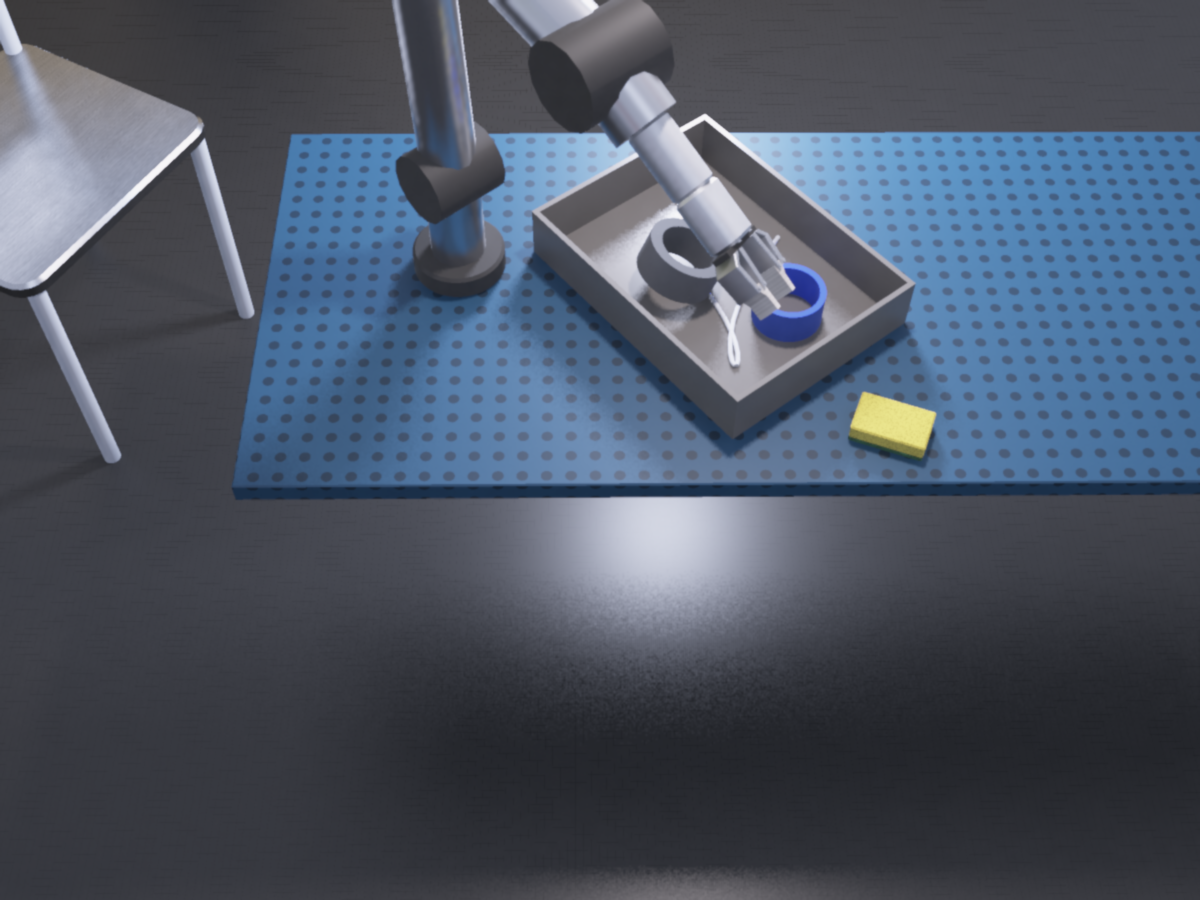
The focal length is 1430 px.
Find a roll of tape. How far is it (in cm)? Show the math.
Pixel: (672, 272)
Edges: (649, 233), (704, 299)
Size in pixels = √((704 - 649)² + (299 - 233)²) = 86 px
Actual size ≈ 11.0 cm
Distance from the camera = focal length × actual size / size in pixels = 1430 × 11.0 / 86 = 182.9 cm
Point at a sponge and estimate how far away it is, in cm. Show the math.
Pixel: (891, 426)
Edges: (855, 415), (928, 437)
Size in pixels = √((928 - 855)² + (437 - 415)²) = 76 px
Actual size ≈ 9.0 cm
Distance from the camera = focal length × actual size / size in pixels = 1430 × 9.0 / 76 = 169.3 cm
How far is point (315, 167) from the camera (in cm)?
201.6
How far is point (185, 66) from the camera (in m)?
3.099
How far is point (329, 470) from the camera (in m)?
1.714
